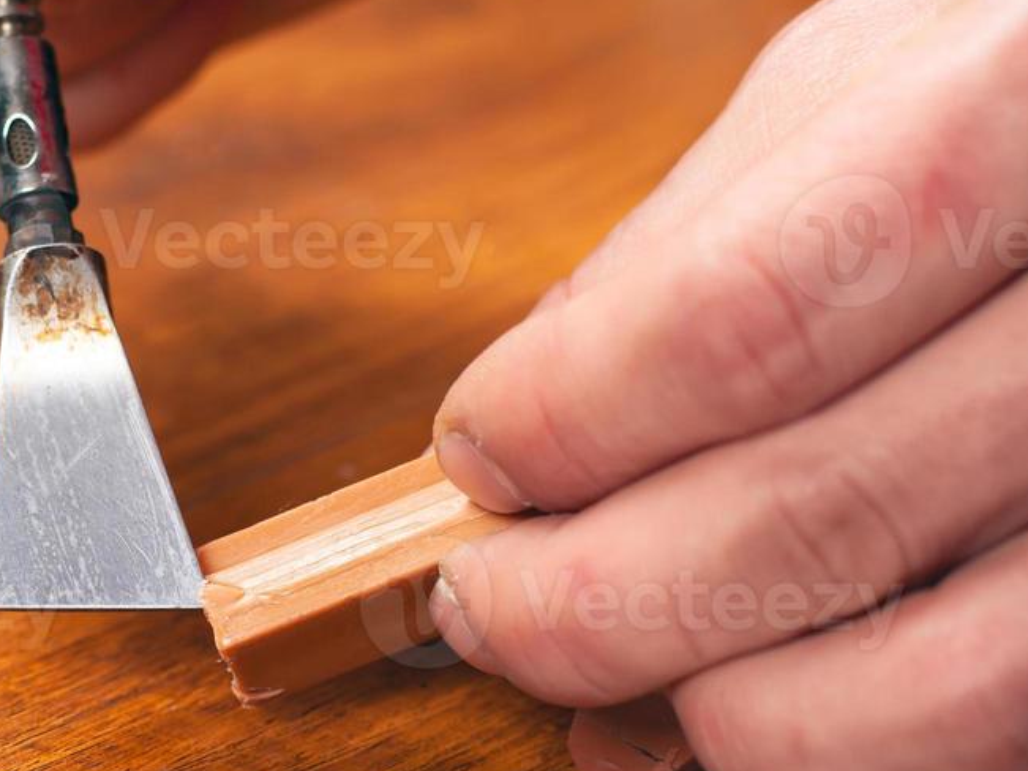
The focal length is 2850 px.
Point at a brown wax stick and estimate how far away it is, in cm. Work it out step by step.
Pixel: (337, 577)
Endpoints: (220, 650), (469, 500)
Apparent size = √((469 − 220)² + (650 − 500)²) = 291 px
True size ≈ 2.8 cm
Distance = focal length × true size ÷ apparent size = 2850 × 2.8 ÷ 291 = 27.4 cm
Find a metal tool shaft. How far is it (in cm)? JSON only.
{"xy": [21, 109], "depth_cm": 30.1}
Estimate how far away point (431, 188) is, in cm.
38.5
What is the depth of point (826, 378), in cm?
25.3
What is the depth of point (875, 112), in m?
0.25
